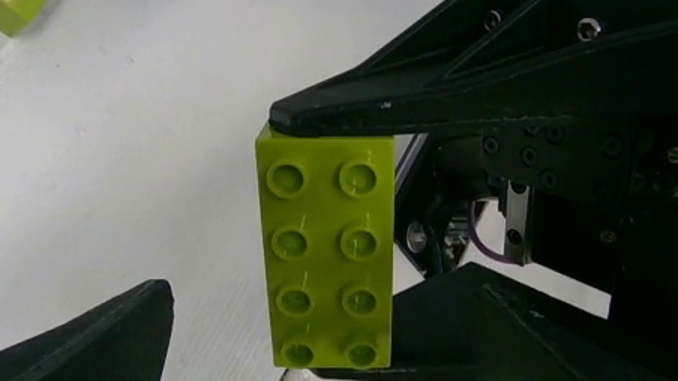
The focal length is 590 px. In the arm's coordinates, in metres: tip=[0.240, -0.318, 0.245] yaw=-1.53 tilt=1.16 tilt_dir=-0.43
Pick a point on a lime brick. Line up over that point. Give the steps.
Lime brick: pixel (326, 189)
Where the gripper would land: (317, 294)
Gap right in the picture: about -0.010 m
Gap up in the picture: about 0.024 m
Picture right, in the arm's axes = (cos(yaw), sin(yaw)) = (cos(-1.53), sin(-1.53)) = (0.041, -0.999)
Picture up, in the arm's axes = (-sin(yaw), cos(yaw)) = (0.999, 0.041)
Move = gap right * picture right + gap up * picture up = -0.010 * (0.041, -0.999) + 0.024 * (0.999, 0.041) = (0.024, 0.011) m
New position = tip + move = (0.240, -0.318) + (0.024, 0.011) = (0.264, -0.307) m
Distance to move = sqrt(0.024^2 + 0.011^2) = 0.026 m
Lined up before moving (within 0.02 m)? 0.026 >= 0.02, so no
